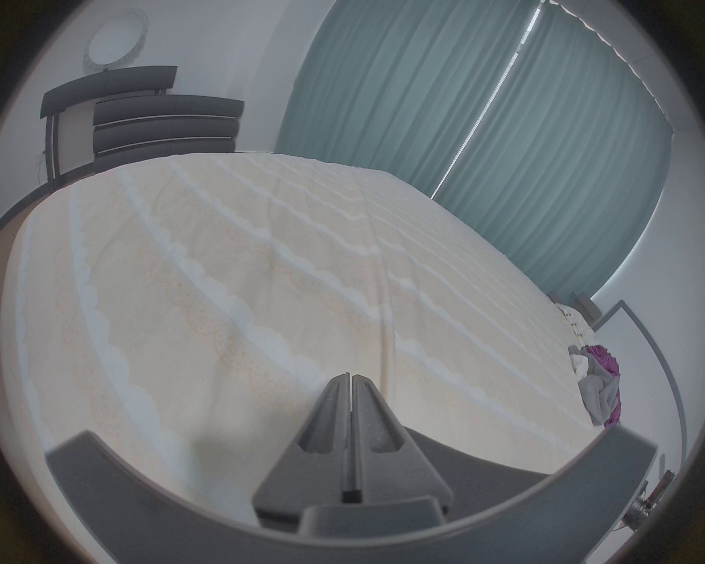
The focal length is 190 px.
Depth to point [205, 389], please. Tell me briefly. Maybe 7.3 centimeters.
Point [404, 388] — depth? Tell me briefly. It's about 12.4 centimeters away.
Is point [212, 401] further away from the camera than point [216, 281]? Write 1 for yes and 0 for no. 0
